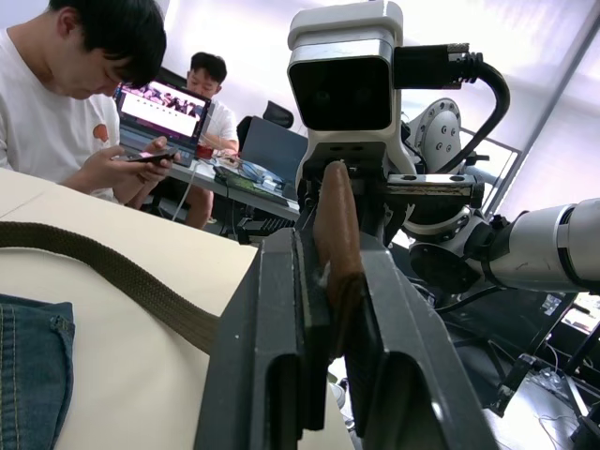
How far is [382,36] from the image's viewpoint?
0.468 ft

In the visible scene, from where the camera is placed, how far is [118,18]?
691 millimetres

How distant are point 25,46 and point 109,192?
1.091 ft

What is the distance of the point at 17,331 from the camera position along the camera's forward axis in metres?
0.273

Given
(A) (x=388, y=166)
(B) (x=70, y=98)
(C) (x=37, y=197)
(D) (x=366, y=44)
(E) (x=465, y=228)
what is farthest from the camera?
(B) (x=70, y=98)

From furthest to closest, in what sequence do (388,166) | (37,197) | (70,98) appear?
(70,98) > (37,197) > (388,166)

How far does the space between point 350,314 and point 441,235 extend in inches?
11.82

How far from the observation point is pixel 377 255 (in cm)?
7.4

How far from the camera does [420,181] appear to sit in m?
0.173

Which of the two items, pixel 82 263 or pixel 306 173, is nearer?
pixel 306 173

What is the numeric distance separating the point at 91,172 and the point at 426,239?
789mm

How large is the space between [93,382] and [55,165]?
73.2 centimetres

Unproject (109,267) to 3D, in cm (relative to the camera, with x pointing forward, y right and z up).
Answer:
(39.6, -20.5, -4.7)

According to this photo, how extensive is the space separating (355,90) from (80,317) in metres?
0.308

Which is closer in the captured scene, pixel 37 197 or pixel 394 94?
pixel 394 94

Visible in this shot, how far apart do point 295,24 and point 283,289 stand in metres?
0.129

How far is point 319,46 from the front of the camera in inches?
5.80

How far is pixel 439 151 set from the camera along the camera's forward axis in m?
0.291

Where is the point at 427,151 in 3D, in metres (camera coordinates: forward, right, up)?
(0.289, 0.100, 0.057)

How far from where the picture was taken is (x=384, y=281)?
67 mm

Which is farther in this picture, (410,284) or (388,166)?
(388,166)

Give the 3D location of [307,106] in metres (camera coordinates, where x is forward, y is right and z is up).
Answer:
(0.169, 0.004, 0.054)

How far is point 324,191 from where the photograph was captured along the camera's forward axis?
0.277ft
